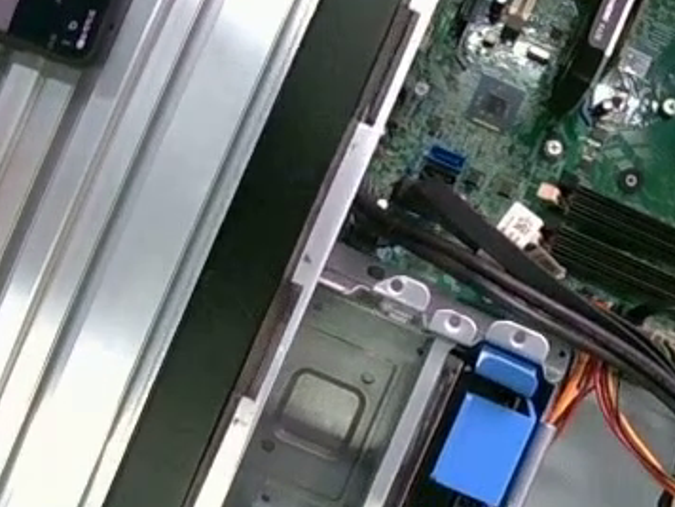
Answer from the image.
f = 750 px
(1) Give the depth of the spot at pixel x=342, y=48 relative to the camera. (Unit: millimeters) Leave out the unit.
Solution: 193
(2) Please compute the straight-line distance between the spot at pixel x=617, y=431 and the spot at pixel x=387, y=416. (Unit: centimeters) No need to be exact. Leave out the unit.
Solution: 12
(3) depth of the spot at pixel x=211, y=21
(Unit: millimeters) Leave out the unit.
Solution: 379
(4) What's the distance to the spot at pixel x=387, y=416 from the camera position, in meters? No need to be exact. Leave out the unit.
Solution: 0.35
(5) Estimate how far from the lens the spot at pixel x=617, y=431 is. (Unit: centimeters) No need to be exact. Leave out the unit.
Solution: 27
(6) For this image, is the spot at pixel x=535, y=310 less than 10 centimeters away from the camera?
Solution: No.
